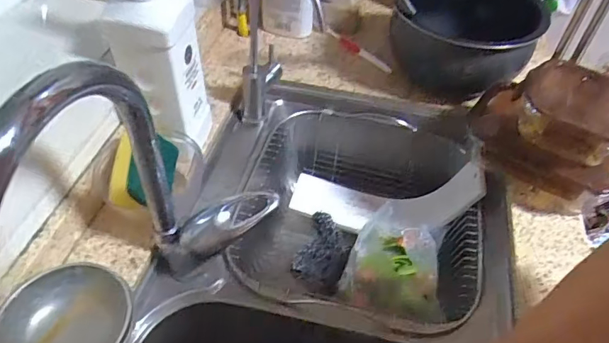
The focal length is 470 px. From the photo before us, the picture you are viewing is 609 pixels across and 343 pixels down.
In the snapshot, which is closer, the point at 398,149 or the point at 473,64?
the point at 473,64

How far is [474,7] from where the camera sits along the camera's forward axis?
742mm

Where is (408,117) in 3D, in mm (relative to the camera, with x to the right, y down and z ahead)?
(170, -89, 769)

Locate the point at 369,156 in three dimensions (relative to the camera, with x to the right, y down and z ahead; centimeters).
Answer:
(11.1, -2.5, 80.3)

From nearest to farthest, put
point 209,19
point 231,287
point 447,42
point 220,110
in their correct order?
point 231,287 → point 447,42 → point 220,110 → point 209,19

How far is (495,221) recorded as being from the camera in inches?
24.99

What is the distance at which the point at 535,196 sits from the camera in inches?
24.16

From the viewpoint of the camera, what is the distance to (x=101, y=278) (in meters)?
0.502

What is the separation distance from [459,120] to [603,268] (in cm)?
39.8

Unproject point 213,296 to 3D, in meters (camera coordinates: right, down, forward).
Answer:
(-0.107, 0.146, 0.558)

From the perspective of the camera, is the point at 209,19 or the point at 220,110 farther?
the point at 209,19

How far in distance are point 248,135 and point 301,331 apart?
30.8cm

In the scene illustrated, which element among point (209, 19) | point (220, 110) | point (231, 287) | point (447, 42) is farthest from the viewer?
point (209, 19)

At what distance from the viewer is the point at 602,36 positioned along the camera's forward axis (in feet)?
3.365

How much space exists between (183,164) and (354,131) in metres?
0.299

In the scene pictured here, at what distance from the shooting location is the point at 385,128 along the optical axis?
781mm

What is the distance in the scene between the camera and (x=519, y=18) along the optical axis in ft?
2.467

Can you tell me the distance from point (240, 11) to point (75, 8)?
0.274 meters

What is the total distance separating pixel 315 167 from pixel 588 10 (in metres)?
0.586

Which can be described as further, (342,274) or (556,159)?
(342,274)

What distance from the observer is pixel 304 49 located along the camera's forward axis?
84.2cm

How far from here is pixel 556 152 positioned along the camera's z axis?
0.581m

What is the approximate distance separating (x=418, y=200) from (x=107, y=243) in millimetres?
466
